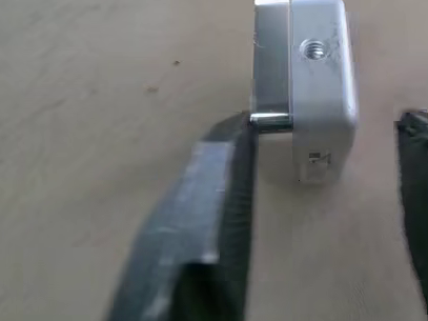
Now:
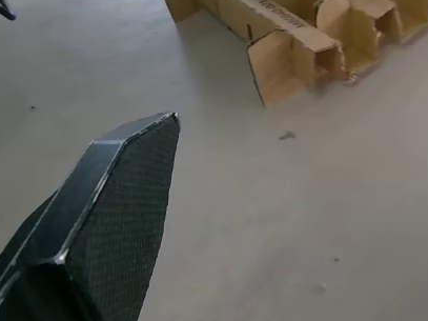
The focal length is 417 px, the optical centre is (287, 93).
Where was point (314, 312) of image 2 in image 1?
[129, 111]
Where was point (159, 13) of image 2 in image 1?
out of view
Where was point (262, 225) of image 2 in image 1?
[105, 14]
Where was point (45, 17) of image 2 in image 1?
out of view
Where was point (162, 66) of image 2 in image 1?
out of view
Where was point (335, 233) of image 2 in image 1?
[185, 35]
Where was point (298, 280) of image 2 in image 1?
[123, 76]
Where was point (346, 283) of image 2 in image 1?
[176, 88]
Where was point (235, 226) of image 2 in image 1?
[73, 10]
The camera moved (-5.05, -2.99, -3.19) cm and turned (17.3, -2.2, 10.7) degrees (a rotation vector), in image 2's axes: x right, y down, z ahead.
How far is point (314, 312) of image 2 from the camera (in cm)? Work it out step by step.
Same point in image 1: (129, 111)
Lens distortion: small
Corrected for the turn = (129, 111) rotated by (-17.3, 2.2, -10.7) degrees = (155, 271)
Parallax in x = 155 - 314 = -159 px
Pixels from centre = 155 - 287 = -132 px
Depth = (focal length * move right - pixels from centre * move ahead) / parallax = (417 * (-5.05) - (-132) * (-3.19)) / (-159) = (-2105.85 - 421.08) / (-159) = -2526.93 / (-159) = 15.9 cm
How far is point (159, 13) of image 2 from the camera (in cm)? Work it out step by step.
Same point in image 1: out of view, so can't triangulate
Estimated depth ≈ 34.2 cm
